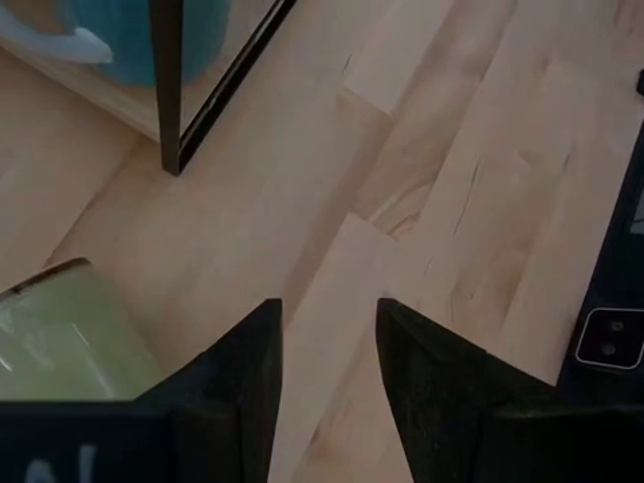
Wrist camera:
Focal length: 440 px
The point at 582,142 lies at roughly 376 mm from the camera.
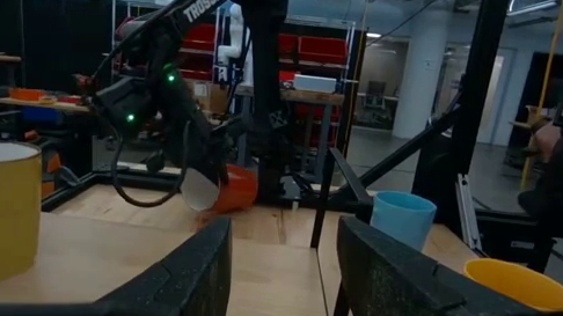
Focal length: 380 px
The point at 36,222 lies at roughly 355 mm from the camera.
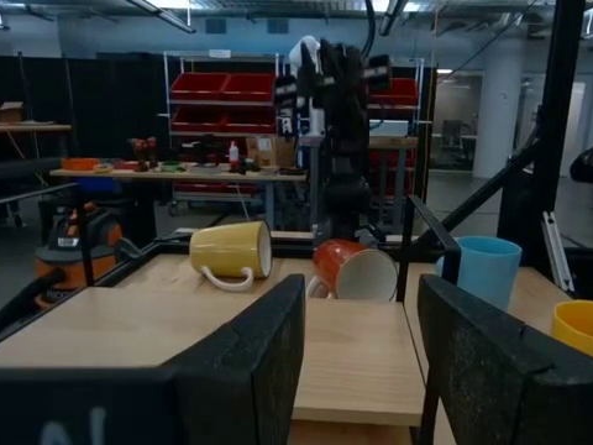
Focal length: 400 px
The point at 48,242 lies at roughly 2392 mm from the camera.
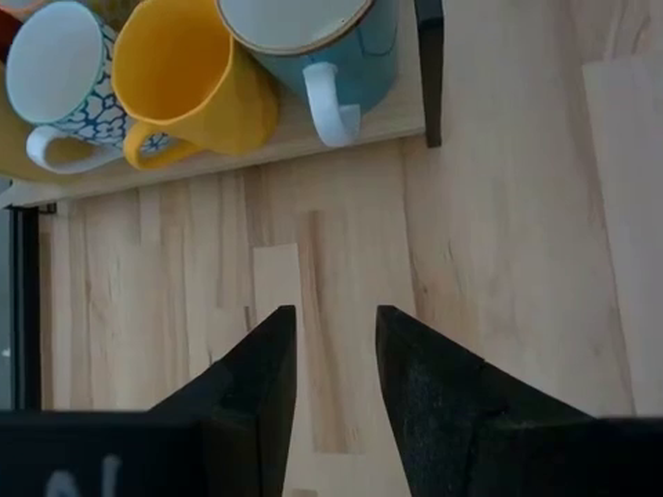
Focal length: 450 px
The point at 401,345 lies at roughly 87 mm from the camera.
